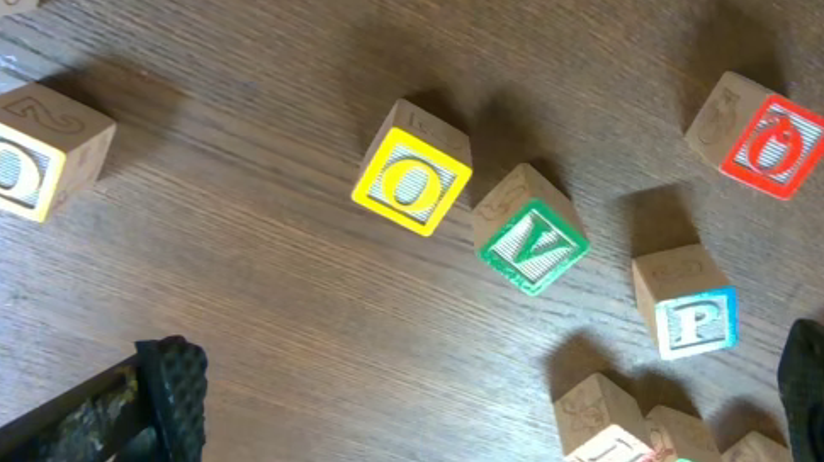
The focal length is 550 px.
**What distance along the pointing axis separates the jaws from the pale block located at (29, 145)?**
Still 8 cm.

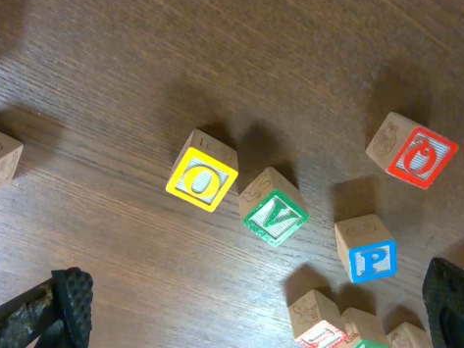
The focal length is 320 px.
**What distance along the pointing axis separates the jaws from the yellow cube located at (204, 173)?**
Still 8 cm.

